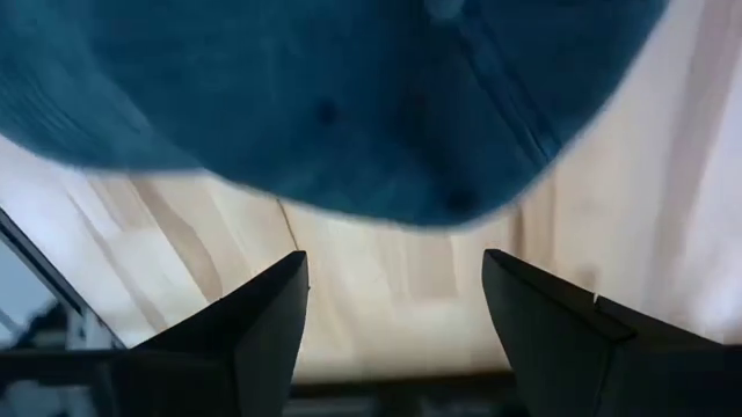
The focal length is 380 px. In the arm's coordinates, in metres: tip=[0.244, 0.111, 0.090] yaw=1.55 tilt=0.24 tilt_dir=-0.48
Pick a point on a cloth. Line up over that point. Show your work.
Cloth: at (387, 109)
Where the gripper would land: (409, 160)
Error right in the image ≈ -0.011 m
Error up in the image ≈ 0.022 m
Image right, in the arm's axes = (cos(yaw), sin(yaw)) = (cos(1.55), sin(1.55)) = (0.021, 1.000)
Image up, in the arm's axes = (-sin(yaw), cos(yaw)) = (-1.000, 0.021)
Move = error right * image right + error up * image up = -0.011 * (0.021, 1.000) + 0.022 * (-1.000, 0.021) = (-0.022, -0.011) m
New position = tip + move = (0.244, 0.111) + (-0.022, -0.011) = (0.222, 0.100) m
Distance to move = sqrt((-0.022)^2 + (-0.011)^2) = 0.025 m
Lined up to begin with (within 0.02 m)? 0.025 >= 0.02, so no
